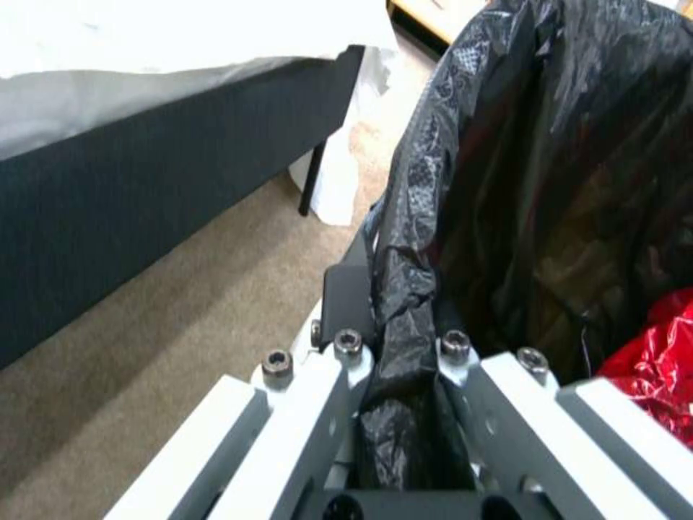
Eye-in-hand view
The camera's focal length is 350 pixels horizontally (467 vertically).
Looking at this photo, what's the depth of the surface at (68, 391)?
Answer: 50.8 cm
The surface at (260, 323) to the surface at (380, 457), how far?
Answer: 62.4 cm
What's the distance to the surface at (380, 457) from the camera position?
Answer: 8.9 cm
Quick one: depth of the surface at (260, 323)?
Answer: 68.5 cm
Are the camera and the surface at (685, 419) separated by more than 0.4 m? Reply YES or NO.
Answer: NO
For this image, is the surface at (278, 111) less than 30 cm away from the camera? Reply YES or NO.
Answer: NO
